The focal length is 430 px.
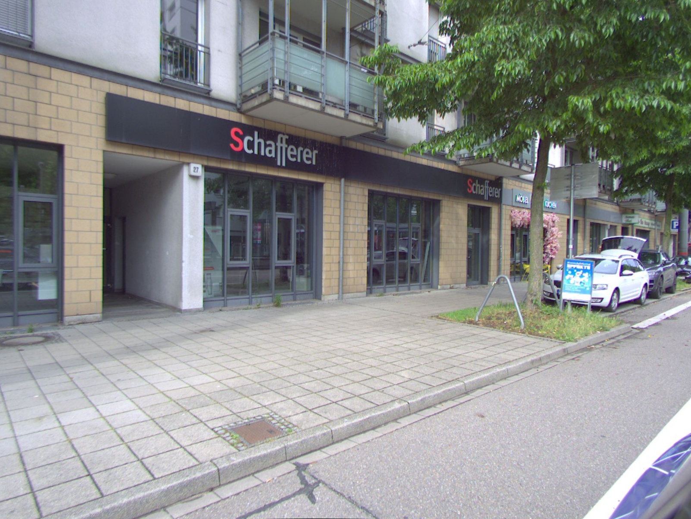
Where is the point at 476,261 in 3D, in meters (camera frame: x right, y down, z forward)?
(5.49, 0.06, 18.52)

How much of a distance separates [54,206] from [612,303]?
13076mm

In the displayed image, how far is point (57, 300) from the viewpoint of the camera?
7.25 meters

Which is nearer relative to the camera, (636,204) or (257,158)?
(257,158)

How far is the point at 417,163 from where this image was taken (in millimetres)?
13305

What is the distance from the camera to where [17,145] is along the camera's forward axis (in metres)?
6.82

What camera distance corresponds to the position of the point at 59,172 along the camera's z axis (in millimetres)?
7206

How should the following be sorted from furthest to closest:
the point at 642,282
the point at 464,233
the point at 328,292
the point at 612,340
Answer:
1. the point at 464,233
2. the point at 642,282
3. the point at 328,292
4. the point at 612,340

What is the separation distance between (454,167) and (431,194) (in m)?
1.71

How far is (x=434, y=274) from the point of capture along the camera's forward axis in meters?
15.1

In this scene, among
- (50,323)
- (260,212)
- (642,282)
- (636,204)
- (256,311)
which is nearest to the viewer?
(50,323)

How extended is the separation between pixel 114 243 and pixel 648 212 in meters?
35.6

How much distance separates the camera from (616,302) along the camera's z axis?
11.8 metres

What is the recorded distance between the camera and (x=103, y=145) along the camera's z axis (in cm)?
737

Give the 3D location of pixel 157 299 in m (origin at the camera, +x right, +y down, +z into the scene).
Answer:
(-4.30, 0.87, 9.58)

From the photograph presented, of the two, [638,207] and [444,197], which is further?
[638,207]

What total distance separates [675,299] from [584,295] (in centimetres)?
756

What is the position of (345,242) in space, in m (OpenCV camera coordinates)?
(-0.02, -0.43, 11.60)

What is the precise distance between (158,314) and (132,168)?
129 inches

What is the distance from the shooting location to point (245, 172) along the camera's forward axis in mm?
9767

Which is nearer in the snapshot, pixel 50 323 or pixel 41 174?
pixel 50 323

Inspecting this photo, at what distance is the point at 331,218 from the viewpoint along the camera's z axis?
11.2 metres

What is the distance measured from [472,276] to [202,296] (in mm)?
12157
